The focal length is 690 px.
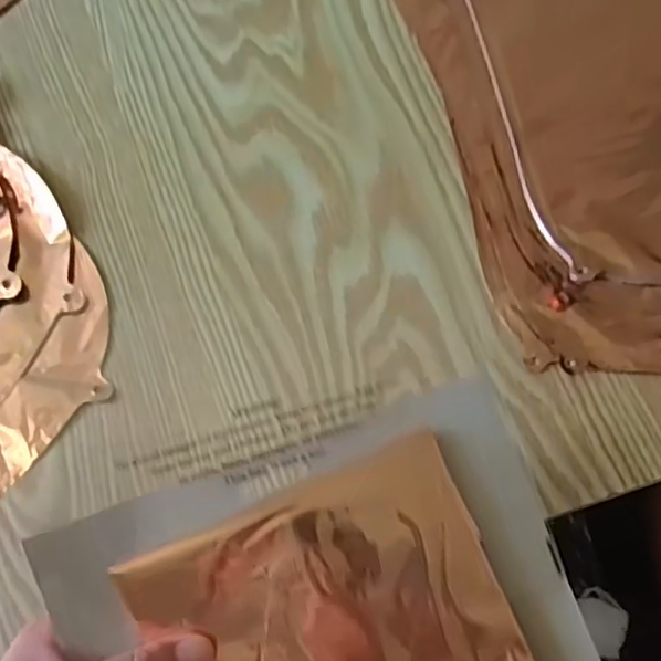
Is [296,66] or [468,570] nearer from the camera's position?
[468,570]

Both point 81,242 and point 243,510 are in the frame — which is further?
point 81,242

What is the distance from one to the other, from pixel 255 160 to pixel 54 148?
11.2 cm

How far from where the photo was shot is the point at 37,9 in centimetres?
44.1

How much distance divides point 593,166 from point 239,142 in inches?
7.60

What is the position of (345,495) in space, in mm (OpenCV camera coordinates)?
(6, 66, 264)

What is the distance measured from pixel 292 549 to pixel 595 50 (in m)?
0.34

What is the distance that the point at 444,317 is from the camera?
367 millimetres

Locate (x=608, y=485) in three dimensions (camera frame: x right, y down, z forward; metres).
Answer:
(0.136, 0.077, 0.334)

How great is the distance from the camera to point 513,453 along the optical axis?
0.918 ft

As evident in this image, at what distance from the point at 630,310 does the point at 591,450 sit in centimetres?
7.8

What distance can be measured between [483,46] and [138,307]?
24.9 cm

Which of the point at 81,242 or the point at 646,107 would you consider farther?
the point at 646,107

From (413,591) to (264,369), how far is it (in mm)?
142

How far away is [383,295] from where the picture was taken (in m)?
0.37

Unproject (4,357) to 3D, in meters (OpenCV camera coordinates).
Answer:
(-0.168, 0.015, 0.350)

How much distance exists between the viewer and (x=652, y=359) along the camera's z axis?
359 millimetres

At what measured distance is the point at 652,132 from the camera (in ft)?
1.34

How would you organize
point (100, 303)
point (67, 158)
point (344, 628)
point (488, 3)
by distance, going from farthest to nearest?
point (488, 3) → point (67, 158) → point (100, 303) → point (344, 628)

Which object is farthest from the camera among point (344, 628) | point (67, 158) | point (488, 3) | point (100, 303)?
point (488, 3)

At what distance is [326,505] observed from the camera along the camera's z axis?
0.26 metres

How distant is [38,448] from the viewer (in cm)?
33.1

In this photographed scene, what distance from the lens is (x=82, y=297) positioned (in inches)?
14.31
